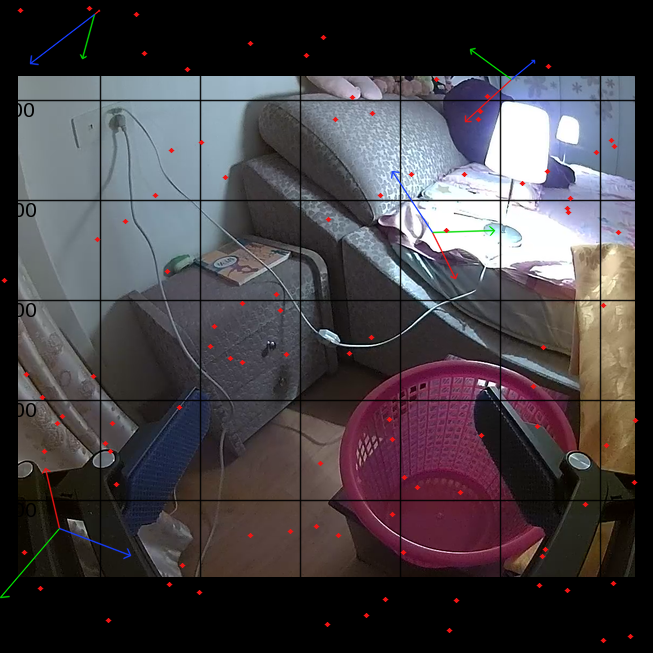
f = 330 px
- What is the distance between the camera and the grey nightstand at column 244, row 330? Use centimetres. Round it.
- Close to 76 centimeters.
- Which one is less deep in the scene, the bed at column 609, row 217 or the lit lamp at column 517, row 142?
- The lit lamp, it seems.
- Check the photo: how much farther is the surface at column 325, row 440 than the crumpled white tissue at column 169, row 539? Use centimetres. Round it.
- Roughly 30 centimeters farther from the camera.
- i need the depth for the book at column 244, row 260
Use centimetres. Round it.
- Somewhere near 90 centimeters.
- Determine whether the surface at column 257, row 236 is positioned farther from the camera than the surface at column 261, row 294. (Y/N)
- Y
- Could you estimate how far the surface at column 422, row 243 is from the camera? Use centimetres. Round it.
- That's 81 centimeters.
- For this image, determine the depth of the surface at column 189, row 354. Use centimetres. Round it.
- Depth: 63 centimeters.
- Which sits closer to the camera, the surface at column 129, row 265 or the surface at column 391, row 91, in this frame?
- It looks like the surface at column 129, row 265 is nearer.
